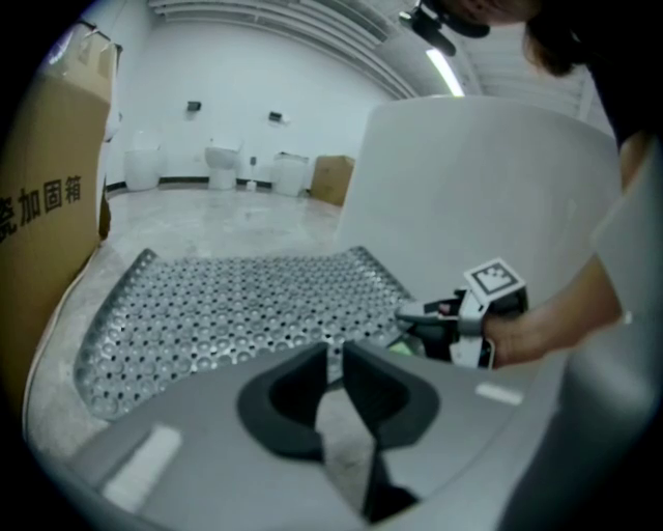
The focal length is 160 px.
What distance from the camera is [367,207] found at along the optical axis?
49.7 cm

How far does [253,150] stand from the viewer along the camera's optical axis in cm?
178.6

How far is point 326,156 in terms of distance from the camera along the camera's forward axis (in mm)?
2070

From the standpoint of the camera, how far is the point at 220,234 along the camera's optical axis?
0.48 metres

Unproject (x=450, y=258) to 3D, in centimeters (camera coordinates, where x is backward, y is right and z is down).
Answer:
(-30.1, 25.9, -1.6)

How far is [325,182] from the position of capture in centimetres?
209.8

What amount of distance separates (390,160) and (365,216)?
19.3cm

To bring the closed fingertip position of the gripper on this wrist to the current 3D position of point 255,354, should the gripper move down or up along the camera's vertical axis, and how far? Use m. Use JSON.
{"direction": "down", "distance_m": 0.071}

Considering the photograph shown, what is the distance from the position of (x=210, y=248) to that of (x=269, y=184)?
88.60 inches

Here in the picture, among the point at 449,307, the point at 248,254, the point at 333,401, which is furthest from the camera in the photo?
the point at 248,254

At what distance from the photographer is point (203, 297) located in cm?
23.9

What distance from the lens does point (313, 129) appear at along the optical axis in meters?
1.98

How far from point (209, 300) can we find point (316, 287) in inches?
8.71

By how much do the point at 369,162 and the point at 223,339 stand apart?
60.9cm

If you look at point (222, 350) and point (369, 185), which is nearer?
point (222, 350)

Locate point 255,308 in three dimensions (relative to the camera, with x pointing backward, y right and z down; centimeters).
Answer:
(-25.9, -14.1, 7.7)

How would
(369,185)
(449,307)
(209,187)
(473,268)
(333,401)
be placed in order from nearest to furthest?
(333,401), (449,307), (473,268), (369,185), (209,187)

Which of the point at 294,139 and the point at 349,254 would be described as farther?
the point at 294,139

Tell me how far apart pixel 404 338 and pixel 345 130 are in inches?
124.71

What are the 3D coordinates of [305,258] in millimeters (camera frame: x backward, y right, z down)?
(-470, -88, -22)

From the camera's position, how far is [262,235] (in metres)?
0.55

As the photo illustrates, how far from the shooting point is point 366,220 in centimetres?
50.5

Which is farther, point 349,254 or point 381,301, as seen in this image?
point 349,254

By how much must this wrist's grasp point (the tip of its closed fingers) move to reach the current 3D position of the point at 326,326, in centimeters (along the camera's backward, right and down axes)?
(-13.3, -1.9, 4.4)

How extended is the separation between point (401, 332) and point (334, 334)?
4.55 inches

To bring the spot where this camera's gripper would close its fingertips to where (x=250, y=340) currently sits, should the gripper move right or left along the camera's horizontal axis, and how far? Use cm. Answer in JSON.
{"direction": "left", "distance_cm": 13.4}

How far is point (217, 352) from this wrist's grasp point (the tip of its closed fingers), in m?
0.19
